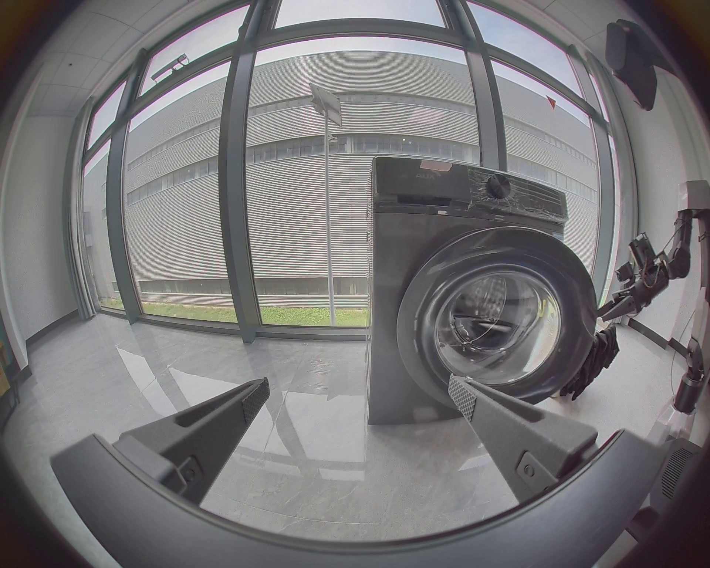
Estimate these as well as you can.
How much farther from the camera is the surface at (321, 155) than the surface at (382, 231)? About 52.4 cm
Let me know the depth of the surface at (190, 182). About 94.4 cm
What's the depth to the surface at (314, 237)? About 106.3 cm
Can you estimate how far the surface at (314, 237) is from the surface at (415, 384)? About 88.4 cm
